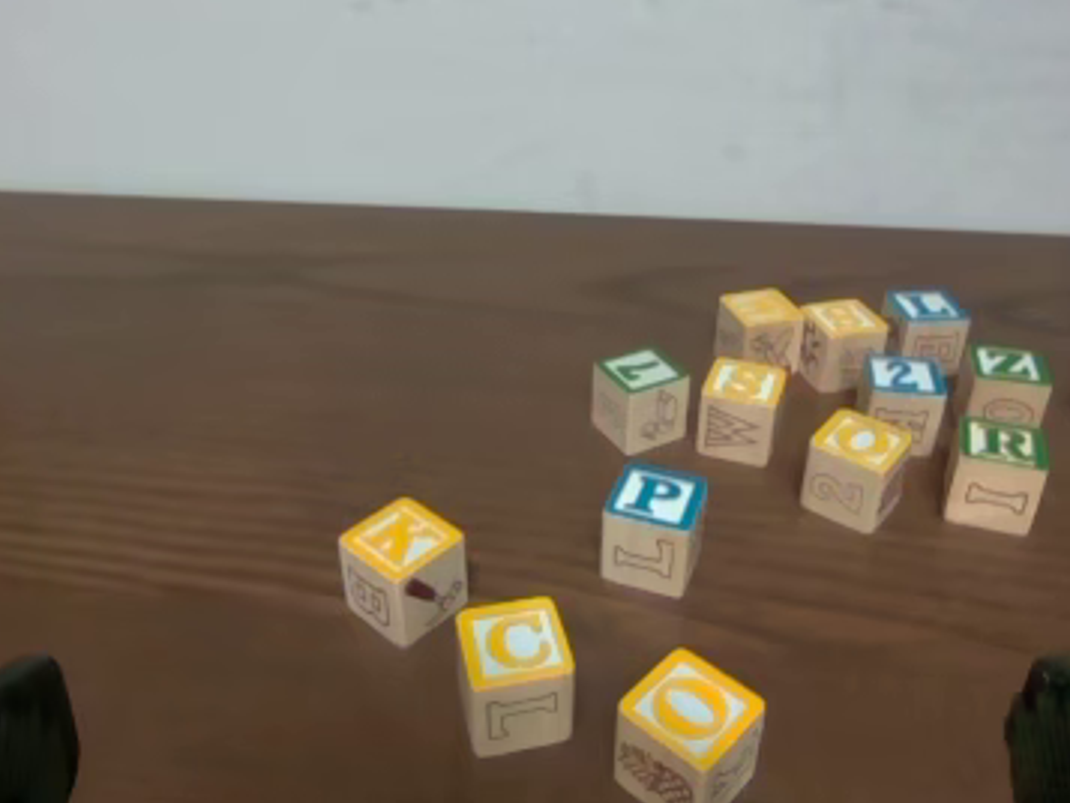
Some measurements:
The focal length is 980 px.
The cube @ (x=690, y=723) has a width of 4.0 cm.
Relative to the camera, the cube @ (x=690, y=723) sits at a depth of 25.3 cm.
